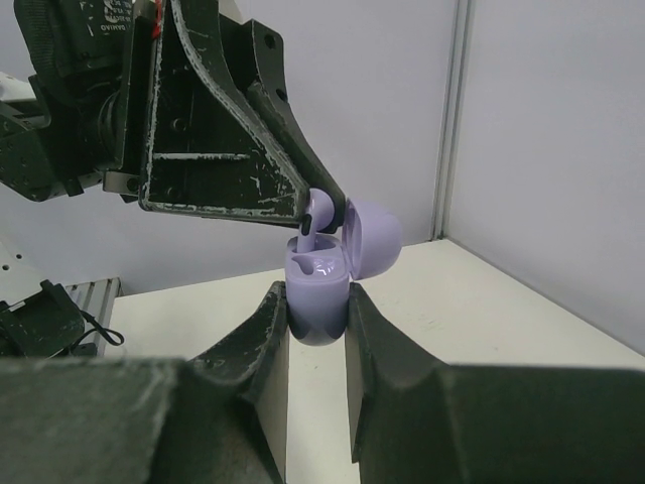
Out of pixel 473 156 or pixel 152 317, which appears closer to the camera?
pixel 152 317

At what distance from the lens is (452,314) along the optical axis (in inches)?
24.85

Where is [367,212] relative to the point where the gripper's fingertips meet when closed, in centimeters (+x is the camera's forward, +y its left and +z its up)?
(-2.6, -1.5, 2.8)

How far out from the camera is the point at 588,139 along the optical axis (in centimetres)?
59.1

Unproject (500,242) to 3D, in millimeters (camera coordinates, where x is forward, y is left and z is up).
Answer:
(790, -357, 5)

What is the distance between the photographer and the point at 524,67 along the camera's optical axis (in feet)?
2.22

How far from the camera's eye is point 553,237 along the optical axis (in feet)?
2.20

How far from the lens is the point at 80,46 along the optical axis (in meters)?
0.22

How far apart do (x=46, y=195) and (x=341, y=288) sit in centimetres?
25.5

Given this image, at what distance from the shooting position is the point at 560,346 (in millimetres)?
556

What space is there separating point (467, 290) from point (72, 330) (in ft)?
1.96

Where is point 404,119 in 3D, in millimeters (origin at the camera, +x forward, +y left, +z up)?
(832, -171, 266)

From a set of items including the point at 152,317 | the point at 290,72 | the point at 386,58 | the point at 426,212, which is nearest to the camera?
the point at 152,317

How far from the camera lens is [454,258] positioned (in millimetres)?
816

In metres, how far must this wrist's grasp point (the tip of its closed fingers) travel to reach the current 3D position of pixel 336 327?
0.03

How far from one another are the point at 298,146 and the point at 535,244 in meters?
0.68

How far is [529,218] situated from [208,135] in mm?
692

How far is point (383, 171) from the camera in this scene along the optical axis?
0.86 metres

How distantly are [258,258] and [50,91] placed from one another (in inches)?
24.11

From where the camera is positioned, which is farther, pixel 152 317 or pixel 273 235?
pixel 273 235

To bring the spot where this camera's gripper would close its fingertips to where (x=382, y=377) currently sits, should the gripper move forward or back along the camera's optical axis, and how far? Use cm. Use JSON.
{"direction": "back", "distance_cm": 8.5}

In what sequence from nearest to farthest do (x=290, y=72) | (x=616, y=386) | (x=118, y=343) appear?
(x=616, y=386), (x=118, y=343), (x=290, y=72)

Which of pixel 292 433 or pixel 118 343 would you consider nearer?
pixel 292 433

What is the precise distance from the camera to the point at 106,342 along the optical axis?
57.0 centimetres

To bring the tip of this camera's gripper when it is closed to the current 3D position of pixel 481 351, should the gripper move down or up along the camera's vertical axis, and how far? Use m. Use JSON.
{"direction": "down", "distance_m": 0.132}

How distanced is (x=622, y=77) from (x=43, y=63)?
26.17 inches

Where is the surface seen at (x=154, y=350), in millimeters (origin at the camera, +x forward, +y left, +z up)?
(555, 241, -150)
